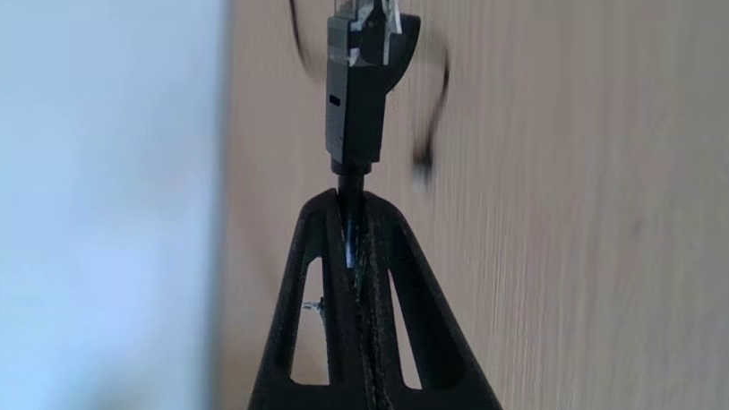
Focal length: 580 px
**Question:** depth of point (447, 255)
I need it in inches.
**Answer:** 17.1 inches

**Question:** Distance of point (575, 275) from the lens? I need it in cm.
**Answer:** 39.3 centimetres

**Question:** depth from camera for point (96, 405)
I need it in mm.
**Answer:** 419 millimetres

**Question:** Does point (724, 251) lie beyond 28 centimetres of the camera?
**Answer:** yes

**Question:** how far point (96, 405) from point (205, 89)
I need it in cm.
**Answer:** 28.3 centimetres

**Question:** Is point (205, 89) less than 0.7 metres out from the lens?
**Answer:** yes

